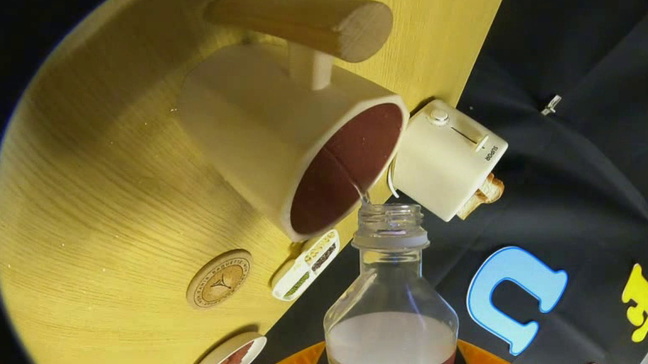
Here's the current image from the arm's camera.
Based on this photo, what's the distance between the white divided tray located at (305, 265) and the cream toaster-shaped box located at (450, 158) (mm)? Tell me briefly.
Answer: About 293 mm apart.
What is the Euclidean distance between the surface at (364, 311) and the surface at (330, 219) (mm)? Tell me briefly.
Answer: Estimated: 50 mm.
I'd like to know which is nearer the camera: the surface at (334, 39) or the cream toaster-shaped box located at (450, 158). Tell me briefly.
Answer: The surface at (334, 39) is the nearer one.
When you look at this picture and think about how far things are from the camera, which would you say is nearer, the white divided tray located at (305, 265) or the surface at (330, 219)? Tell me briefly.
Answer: It looks like the surface at (330, 219) is nearer.
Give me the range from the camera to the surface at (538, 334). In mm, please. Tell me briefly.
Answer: That's 504 mm.
